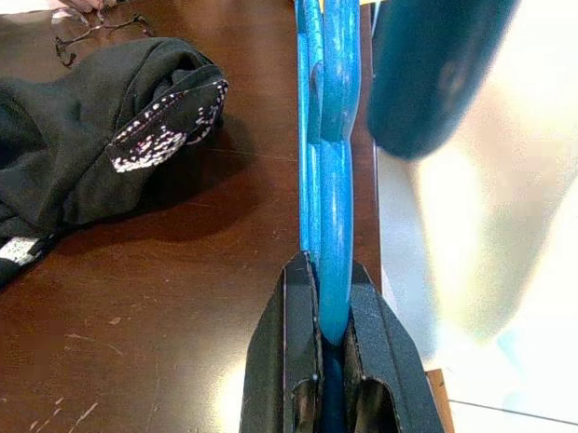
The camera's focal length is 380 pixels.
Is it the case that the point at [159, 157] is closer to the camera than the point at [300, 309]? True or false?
False.

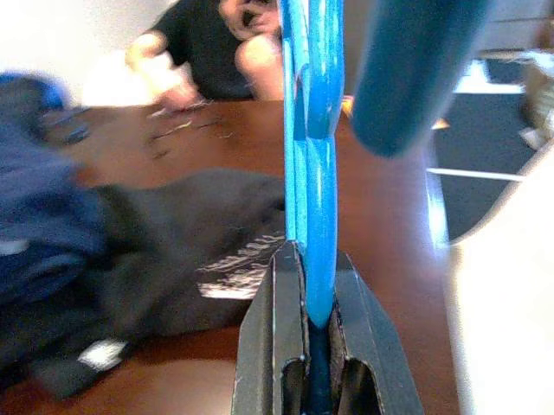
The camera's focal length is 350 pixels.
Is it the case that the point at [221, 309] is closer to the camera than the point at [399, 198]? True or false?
True.

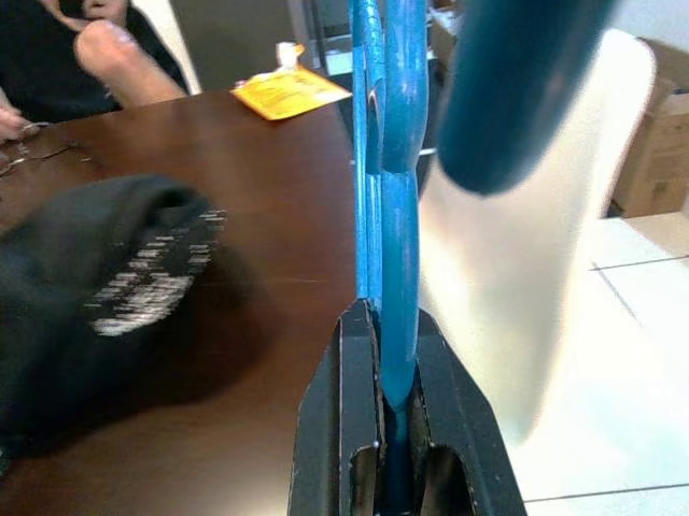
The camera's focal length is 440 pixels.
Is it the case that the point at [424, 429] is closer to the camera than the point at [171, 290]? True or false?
True.

